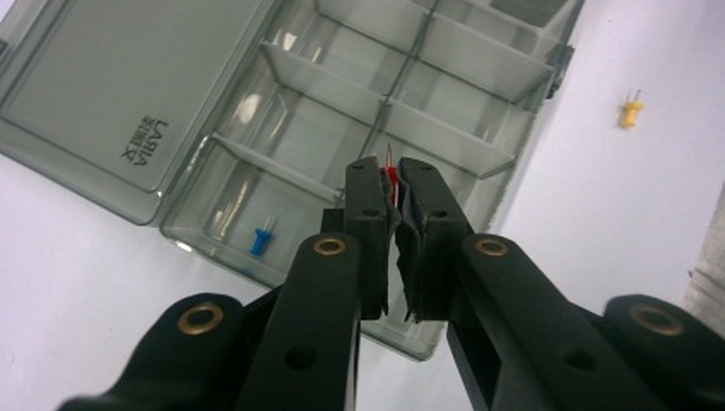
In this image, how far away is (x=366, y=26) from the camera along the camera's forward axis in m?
0.206

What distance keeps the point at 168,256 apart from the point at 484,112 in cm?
19.1

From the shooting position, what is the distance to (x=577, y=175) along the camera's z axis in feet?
0.687

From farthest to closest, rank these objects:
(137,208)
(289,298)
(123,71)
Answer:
(123,71), (137,208), (289,298)

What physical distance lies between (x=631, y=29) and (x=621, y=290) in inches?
6.11

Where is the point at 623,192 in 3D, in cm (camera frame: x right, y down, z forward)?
(15.0, -0.7, 20.9)

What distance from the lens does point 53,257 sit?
19.3 cm

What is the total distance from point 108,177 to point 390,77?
0.157 meters

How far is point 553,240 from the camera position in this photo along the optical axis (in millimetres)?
205

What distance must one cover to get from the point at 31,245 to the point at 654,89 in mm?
360

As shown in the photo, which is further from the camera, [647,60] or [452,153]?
[647,60]

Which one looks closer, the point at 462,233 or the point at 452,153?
the point at 462,233

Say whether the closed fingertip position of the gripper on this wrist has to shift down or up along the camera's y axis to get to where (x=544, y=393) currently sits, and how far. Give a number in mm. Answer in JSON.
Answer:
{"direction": "down", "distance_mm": 17}

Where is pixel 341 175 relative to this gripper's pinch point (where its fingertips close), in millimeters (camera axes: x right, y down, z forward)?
(-21, -23, 90)

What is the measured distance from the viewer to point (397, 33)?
19.9 centimetres

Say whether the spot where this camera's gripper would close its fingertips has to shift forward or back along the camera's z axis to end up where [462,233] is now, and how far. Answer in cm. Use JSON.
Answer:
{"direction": "back", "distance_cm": 3.4}

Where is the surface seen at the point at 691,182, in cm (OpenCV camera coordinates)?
(19.1, -1.3, 21.2)

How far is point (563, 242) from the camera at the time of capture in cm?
20.5

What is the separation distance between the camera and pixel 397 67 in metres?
0.212

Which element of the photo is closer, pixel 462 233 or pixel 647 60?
pixel 462 233

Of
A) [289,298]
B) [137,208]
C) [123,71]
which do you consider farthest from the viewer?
[123,71]

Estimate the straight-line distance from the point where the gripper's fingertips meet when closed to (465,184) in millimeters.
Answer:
105

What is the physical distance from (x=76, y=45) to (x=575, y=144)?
0.287 metres

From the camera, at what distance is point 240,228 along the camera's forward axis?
0.649 feet

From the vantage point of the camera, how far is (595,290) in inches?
7.97

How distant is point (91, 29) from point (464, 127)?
0.216 metres

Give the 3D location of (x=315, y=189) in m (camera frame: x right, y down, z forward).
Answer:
(-0.022, -0.008, 0.184)
